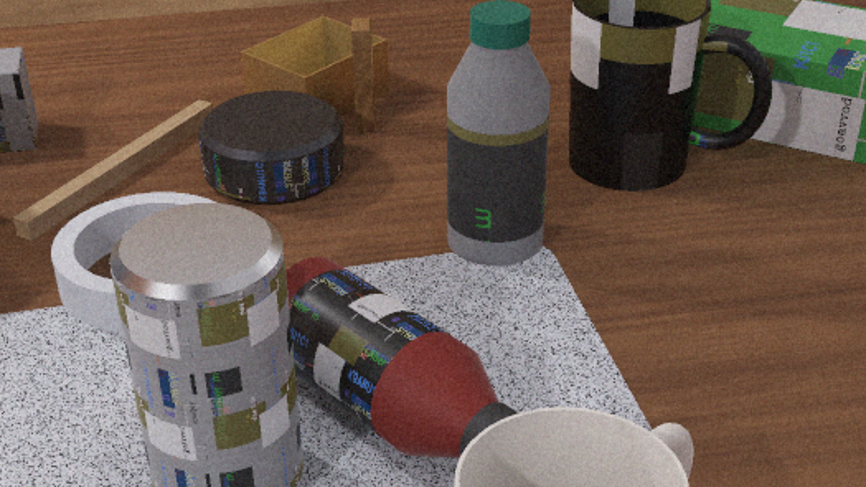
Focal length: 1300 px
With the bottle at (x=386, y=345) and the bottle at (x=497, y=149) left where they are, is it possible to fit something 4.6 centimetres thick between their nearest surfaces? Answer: Yes.
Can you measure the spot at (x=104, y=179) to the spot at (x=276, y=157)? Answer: 11.0 centimetres.
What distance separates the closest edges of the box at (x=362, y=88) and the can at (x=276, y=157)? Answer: 2.5 centimetres.
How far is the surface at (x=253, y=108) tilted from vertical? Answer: 90 degrees.
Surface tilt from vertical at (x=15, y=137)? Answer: 0 degrees.
